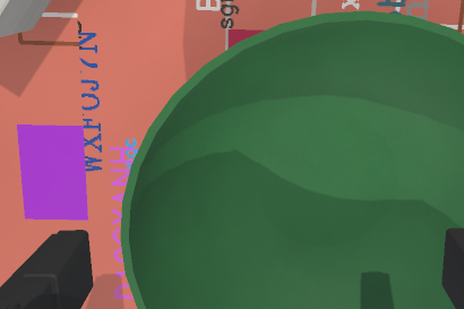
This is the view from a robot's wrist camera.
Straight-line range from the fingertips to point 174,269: 3 inches.
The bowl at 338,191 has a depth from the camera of 9 inches.
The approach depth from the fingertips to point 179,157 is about 2 inches.
